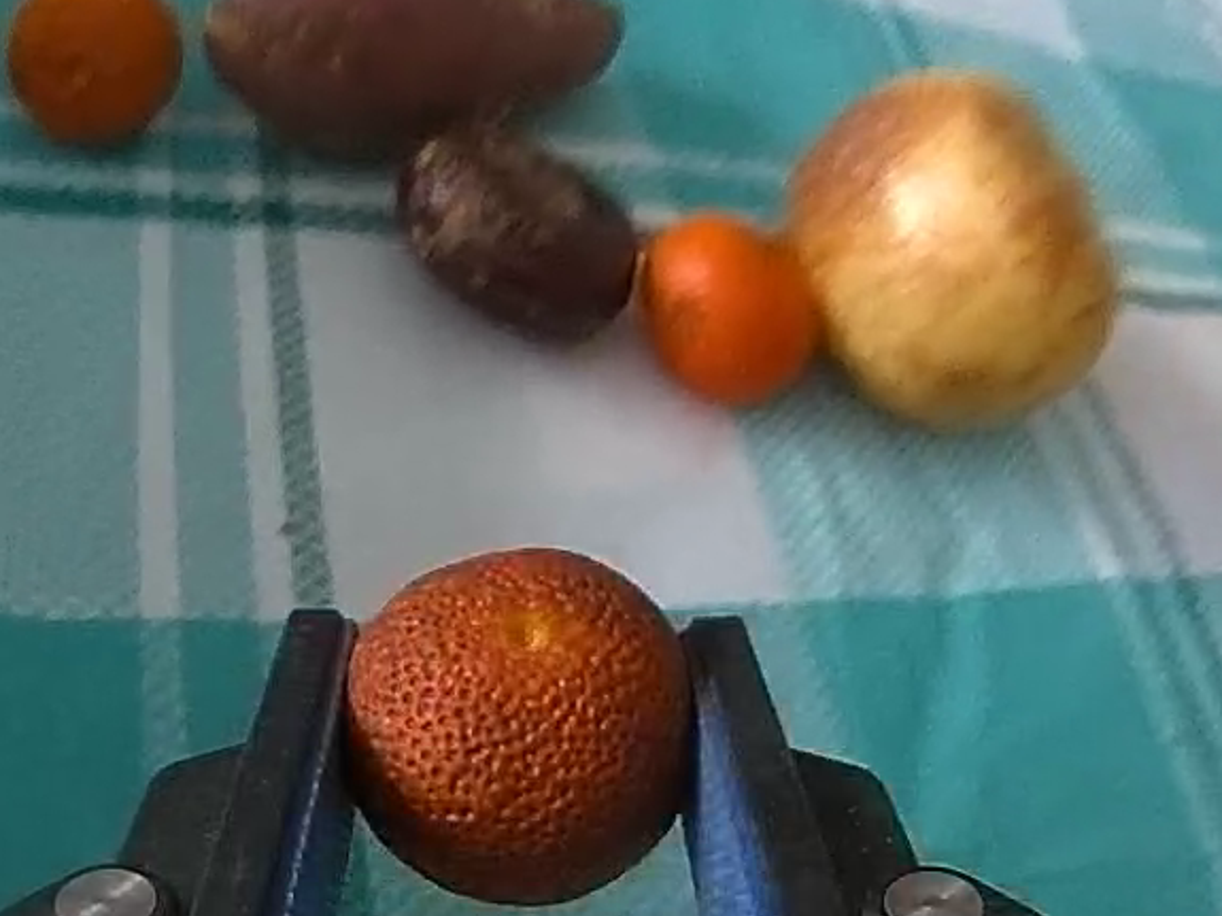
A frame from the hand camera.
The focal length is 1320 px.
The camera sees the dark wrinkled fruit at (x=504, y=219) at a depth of 215 mm.
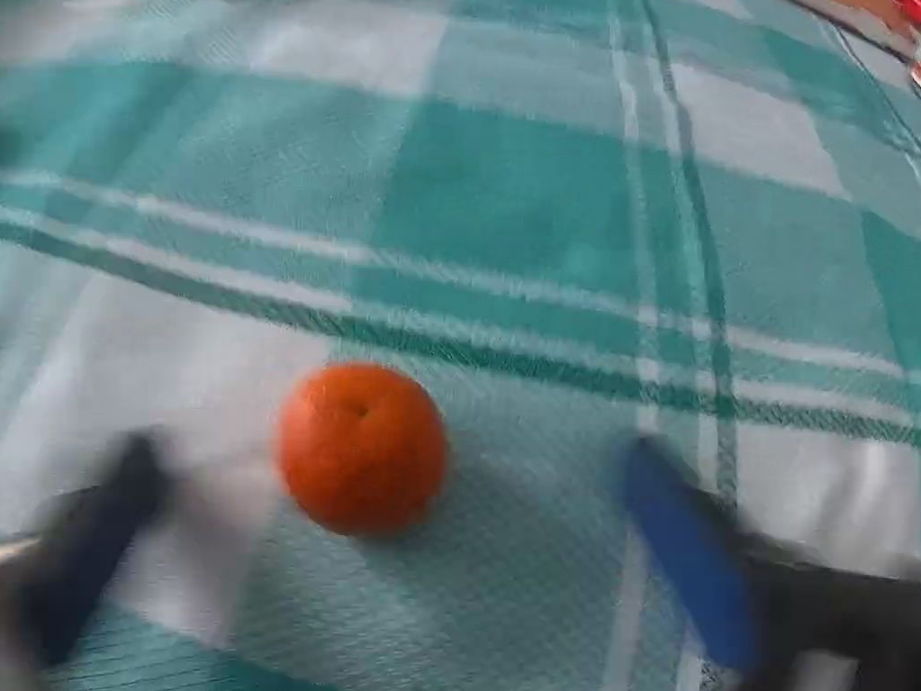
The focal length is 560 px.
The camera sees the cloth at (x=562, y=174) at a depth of 168 mm.
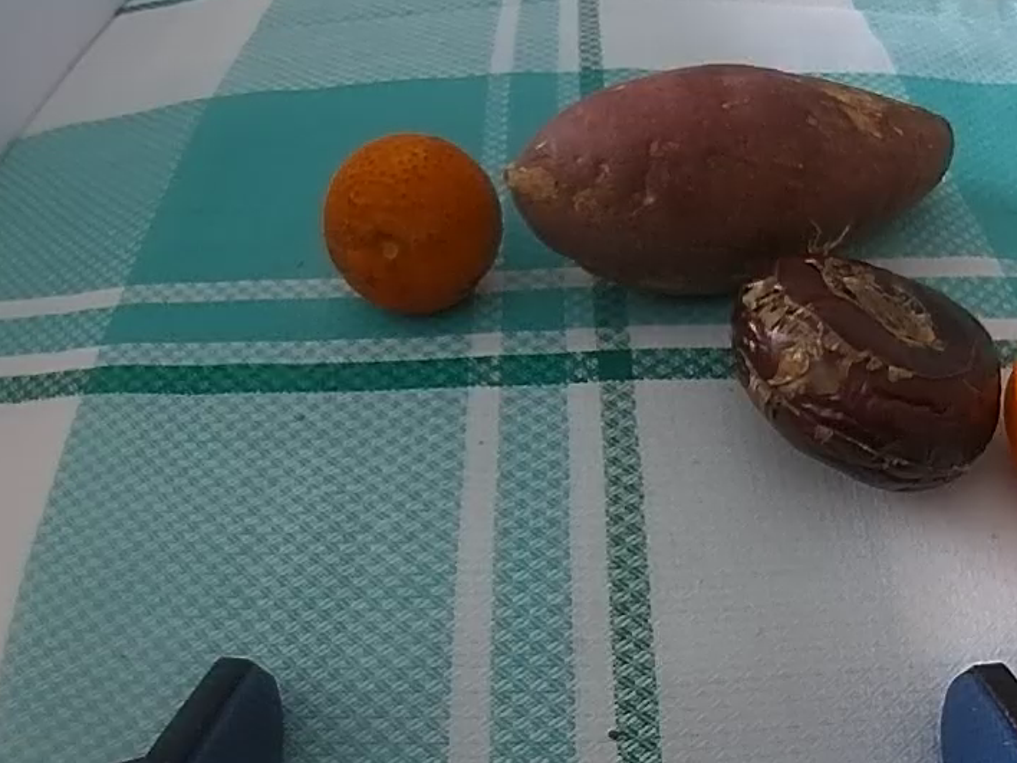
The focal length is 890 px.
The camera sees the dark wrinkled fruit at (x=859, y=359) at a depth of 122 mm.
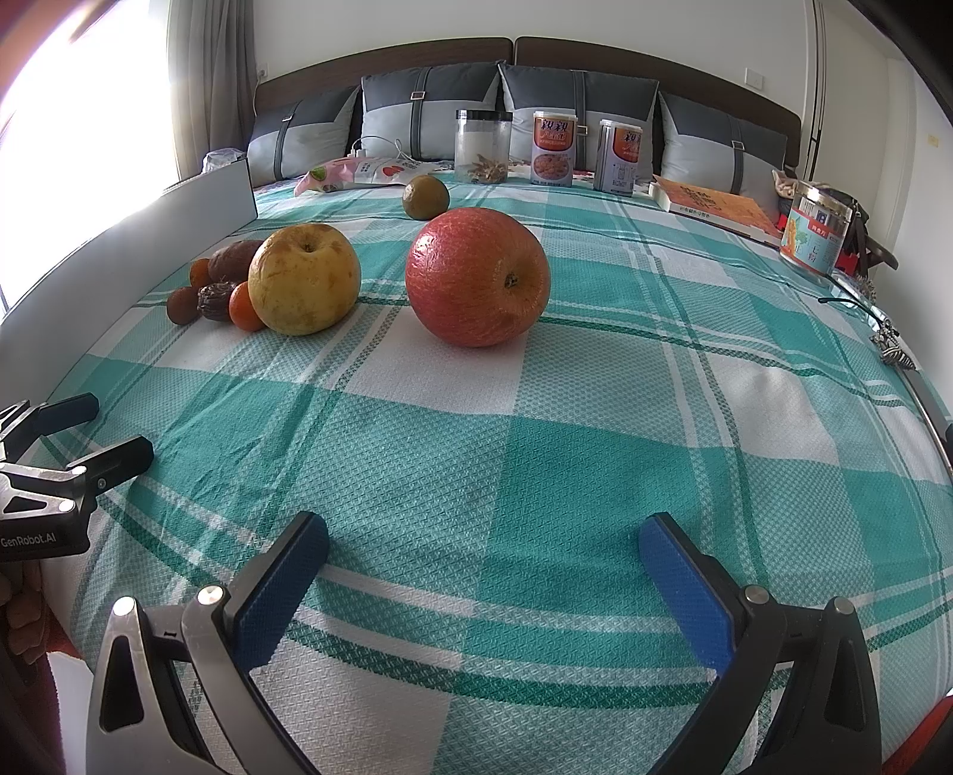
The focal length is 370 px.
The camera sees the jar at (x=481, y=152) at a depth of 452 mm.
